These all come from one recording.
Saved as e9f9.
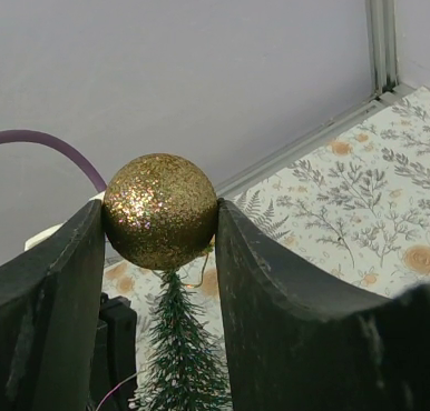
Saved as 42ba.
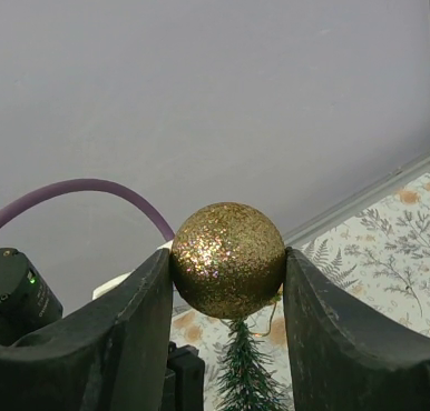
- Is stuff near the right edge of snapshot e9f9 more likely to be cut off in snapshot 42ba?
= yes
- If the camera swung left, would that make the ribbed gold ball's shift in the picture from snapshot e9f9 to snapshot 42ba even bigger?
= yes
